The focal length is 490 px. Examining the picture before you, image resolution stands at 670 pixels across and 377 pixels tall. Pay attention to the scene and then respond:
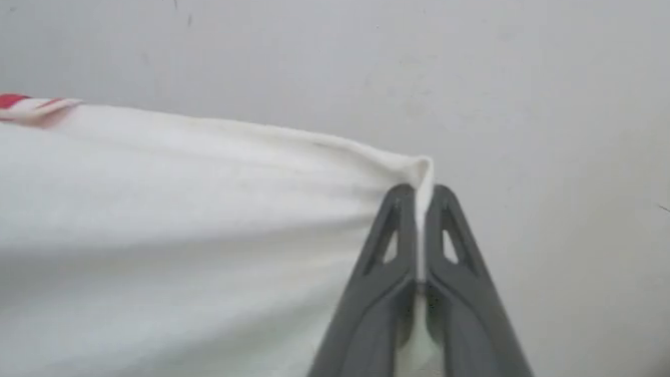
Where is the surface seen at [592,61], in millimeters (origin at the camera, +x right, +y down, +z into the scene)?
(277, -138, 490)

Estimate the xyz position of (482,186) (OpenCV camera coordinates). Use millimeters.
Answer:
(178, -2, 575)

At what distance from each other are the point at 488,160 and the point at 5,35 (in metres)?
0.56

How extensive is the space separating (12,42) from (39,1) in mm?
65

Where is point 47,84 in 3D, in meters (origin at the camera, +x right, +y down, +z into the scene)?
(-0.327, -0.121, 0.631)

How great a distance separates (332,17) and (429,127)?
161mm

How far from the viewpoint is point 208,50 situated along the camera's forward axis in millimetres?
573

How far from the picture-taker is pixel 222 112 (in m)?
0.60

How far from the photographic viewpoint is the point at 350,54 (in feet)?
1.78

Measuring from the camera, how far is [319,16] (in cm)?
53.0

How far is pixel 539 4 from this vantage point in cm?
47.5

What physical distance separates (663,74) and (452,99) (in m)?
0.22

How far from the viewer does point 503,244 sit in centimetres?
59.7

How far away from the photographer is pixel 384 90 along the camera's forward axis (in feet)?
1.82

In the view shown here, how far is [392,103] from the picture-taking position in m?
0.56

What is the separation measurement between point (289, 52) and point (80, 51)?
237 millimetres

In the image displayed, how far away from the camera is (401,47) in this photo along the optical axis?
52.7cm
